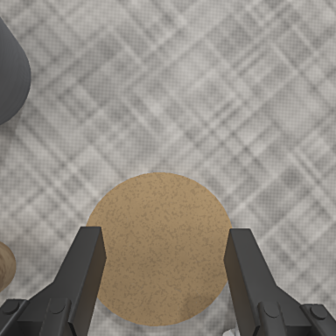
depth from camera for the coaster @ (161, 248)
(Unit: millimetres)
142

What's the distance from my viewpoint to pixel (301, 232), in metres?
0.153

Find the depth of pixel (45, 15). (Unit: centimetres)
14.1

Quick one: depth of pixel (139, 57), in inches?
5.7

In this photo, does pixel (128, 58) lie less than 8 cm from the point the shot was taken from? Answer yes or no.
No

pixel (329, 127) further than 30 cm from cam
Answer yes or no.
No

